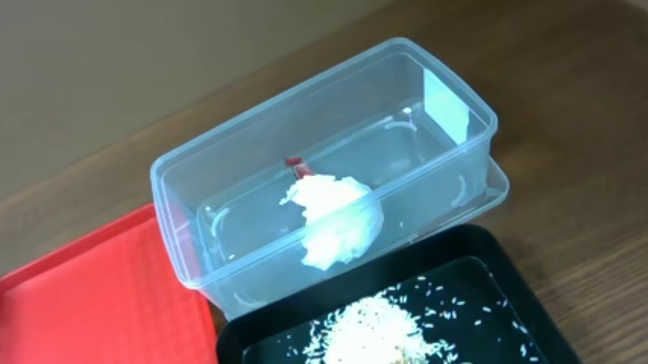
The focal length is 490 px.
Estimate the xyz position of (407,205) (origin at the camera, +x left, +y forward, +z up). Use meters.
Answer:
(-0.077, 0.462, -0.022)

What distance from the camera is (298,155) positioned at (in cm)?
58.9

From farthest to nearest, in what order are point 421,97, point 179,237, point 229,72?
point 229,72, point 421,97, point 179,237

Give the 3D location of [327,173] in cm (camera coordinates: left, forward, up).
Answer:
(-0.3, 58.0, 0.9)

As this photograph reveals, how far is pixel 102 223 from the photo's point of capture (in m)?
0.635

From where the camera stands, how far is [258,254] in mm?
415

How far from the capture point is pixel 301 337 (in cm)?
45.7

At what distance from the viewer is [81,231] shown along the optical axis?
2.093ft

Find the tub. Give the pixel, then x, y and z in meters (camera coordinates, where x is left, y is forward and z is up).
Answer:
(328, 182), at (-0.004, 0.522, -0.001)

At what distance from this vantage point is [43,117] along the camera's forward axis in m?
0.682

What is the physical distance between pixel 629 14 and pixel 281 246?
0.530m

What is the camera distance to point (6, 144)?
0.685 m

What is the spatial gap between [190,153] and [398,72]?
246mm

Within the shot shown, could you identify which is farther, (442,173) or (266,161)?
(266,161)

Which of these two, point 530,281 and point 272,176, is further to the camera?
point 272,176

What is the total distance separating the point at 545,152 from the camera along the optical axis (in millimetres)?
526

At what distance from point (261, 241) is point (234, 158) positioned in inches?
3.92

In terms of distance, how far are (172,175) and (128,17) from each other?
0.849 ft
